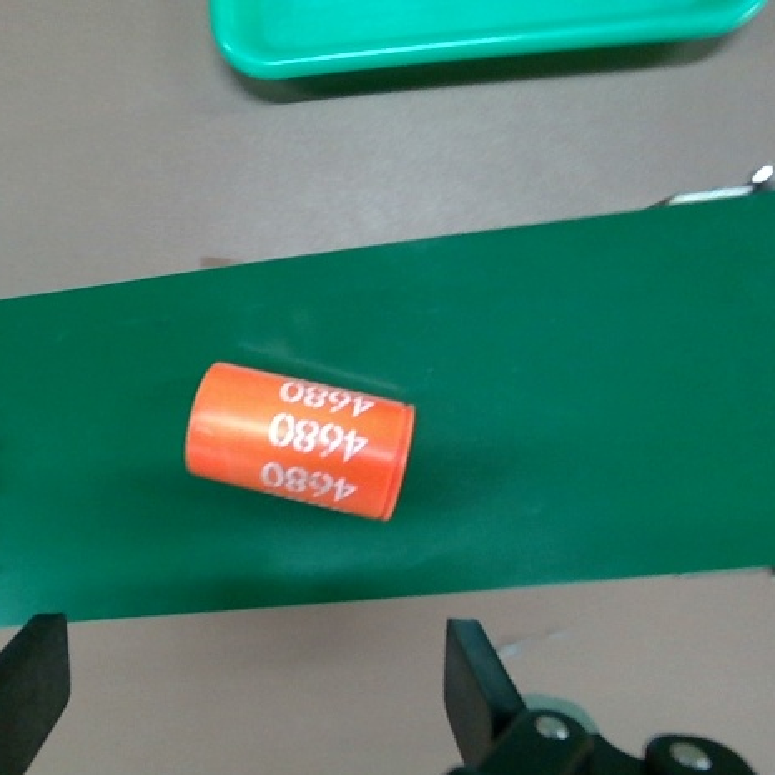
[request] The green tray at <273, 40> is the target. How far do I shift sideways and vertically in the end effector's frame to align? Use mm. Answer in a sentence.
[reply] Go 3 mm left and 221 mm up.
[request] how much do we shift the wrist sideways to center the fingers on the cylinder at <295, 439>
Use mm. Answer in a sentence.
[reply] It comes to 8 mm right.
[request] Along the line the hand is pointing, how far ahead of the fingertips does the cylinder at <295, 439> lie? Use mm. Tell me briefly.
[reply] About 49 mm.
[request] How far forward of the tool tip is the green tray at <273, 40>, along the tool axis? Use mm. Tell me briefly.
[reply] Around 184 mm to go.
